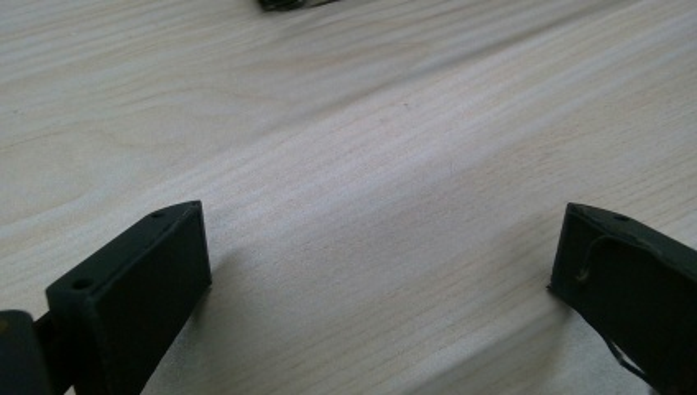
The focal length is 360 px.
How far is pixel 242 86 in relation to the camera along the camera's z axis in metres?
0.13

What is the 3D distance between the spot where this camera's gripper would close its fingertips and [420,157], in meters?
0.03

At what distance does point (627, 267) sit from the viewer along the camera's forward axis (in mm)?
65

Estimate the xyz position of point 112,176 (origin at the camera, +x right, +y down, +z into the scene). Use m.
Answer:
(-0.076, -0.007, 0.114)

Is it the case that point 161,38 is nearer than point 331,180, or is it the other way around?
point 331,180

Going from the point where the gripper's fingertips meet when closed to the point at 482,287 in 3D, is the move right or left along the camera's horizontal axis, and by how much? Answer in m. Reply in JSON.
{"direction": "right", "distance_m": 0.027}

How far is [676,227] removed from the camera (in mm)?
104

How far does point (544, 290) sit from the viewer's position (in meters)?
0.10

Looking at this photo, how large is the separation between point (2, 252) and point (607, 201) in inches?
7.11

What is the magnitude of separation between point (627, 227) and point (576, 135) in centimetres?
6.2

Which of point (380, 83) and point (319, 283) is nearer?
point (319, 283)

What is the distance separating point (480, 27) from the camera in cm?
14.2

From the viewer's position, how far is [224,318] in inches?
3.74

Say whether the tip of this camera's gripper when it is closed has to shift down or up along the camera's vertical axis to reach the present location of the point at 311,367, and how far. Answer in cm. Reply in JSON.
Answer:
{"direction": "down", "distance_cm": 3.5}

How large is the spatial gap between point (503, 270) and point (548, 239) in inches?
0.68

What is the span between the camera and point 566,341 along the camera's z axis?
9.1cm

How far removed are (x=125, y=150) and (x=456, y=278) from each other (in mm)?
112

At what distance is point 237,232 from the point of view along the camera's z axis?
0.10 m

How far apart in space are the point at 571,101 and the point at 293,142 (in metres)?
0.10

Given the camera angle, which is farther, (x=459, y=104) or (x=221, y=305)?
(x=459, y=104)

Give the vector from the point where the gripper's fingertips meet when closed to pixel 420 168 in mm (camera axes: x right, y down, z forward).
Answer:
(13, -17, 0)

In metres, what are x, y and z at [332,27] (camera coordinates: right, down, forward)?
(-0.006, -0.068, 0.142)

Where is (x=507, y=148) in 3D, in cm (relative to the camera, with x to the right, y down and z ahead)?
(5.2, -1.6, 11.7)

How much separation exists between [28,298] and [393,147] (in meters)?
0.11

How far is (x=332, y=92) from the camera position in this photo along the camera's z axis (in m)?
0.13
